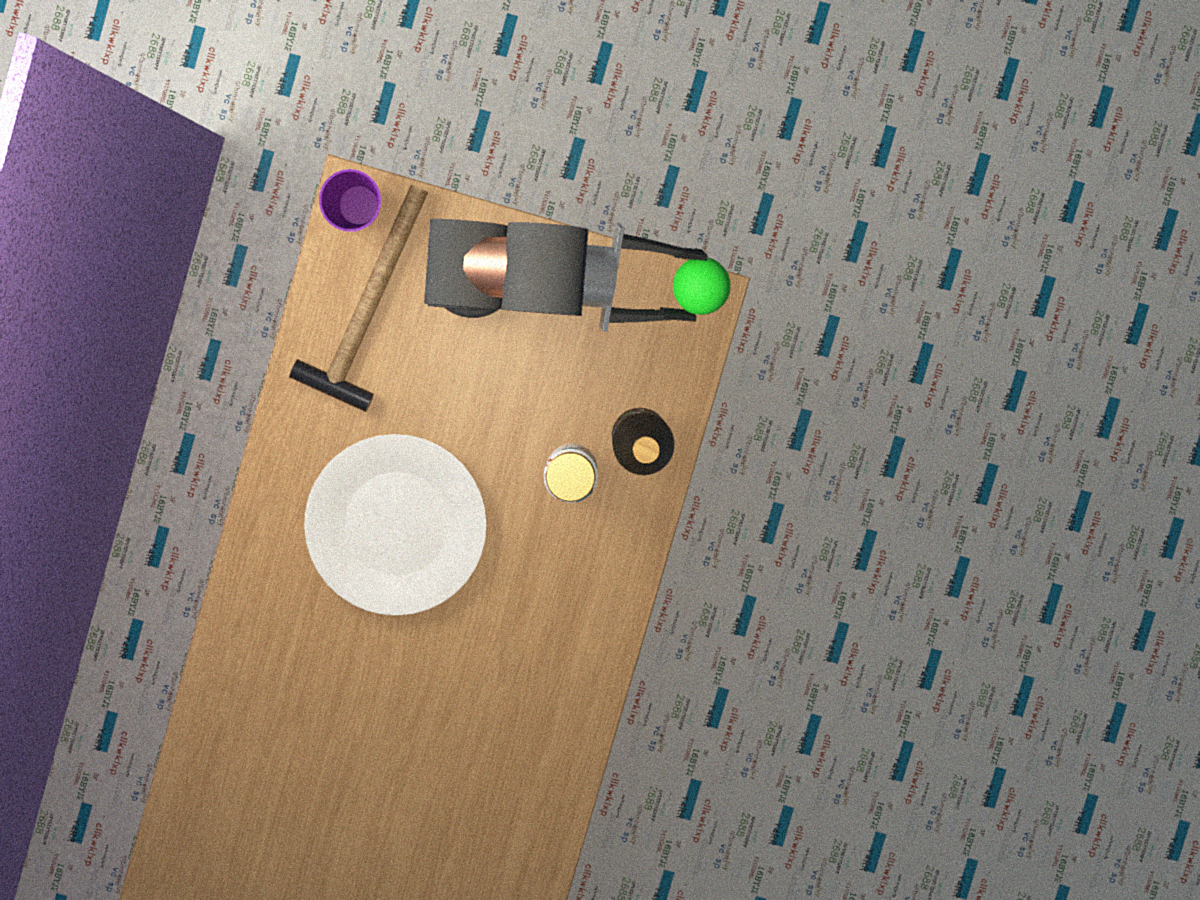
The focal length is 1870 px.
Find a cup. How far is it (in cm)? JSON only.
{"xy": [350, 200], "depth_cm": 244.9}
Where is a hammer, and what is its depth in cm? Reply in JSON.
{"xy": [363, 314], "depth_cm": 243.6}
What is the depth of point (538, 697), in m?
2.494
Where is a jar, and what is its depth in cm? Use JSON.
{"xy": [571, 473], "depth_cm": 233.1}
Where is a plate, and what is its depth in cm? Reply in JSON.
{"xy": [395, 524], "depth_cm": 247.5}
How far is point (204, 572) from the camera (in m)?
3.099
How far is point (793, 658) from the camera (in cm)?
311.1
